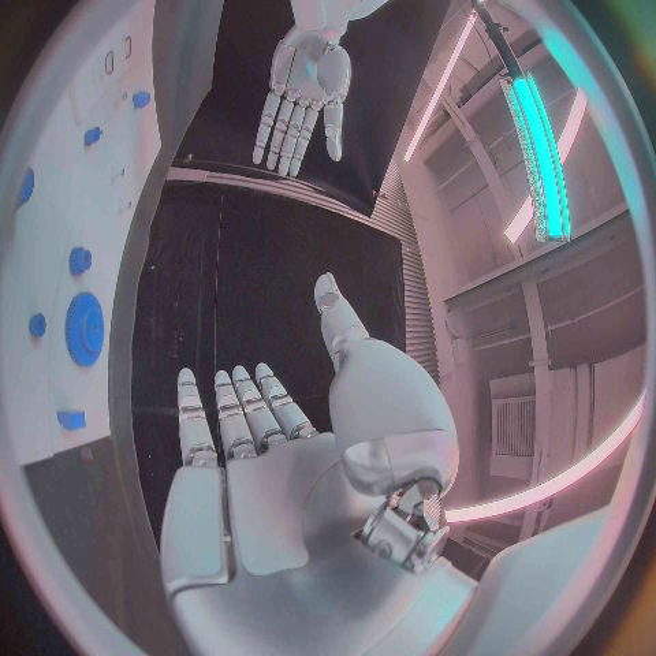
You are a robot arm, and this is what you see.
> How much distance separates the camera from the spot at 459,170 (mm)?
1684 mm
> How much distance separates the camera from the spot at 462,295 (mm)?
1579 mm
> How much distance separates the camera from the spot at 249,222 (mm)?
726 mm
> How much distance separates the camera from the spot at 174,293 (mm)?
583 mm
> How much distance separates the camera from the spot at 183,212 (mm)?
596 mm
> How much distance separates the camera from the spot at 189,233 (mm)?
615 mm
